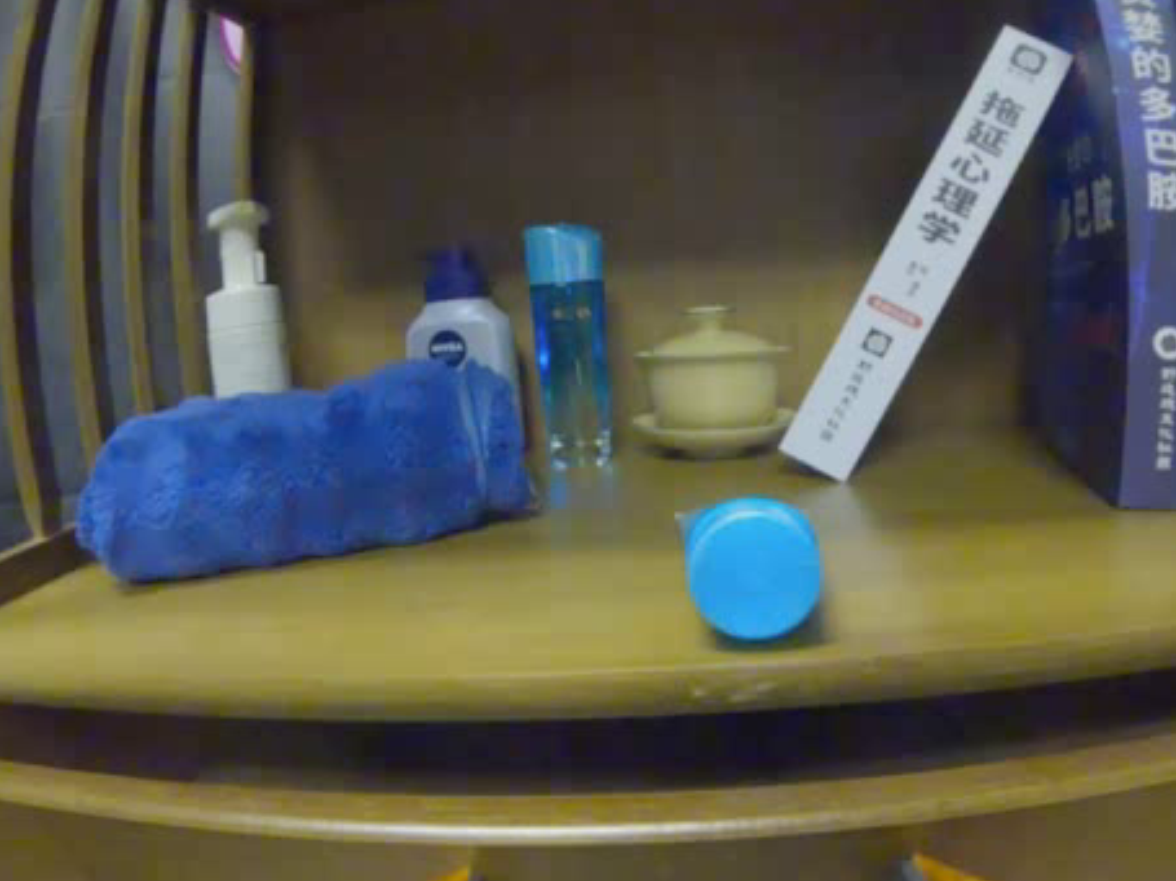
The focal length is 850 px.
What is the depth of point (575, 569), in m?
0.262
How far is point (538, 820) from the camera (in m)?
0.143
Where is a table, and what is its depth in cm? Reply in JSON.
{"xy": [1089, 595], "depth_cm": 21.4}
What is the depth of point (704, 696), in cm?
18.8
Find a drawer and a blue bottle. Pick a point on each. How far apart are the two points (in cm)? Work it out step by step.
Drawer: pixel (701, 866), depth ≈ 14.1 cm
Blue bottle: pixel (750, 569), depth ≈ 18.9 cm
Gap across the image ≈ 6.1 cm
Depth gap = 18.9 − 14.1 = 4.8 cm
Distance = √(gap across the image² + depth gap²) = √(6.1² + 4.8²) = 7.8 cm
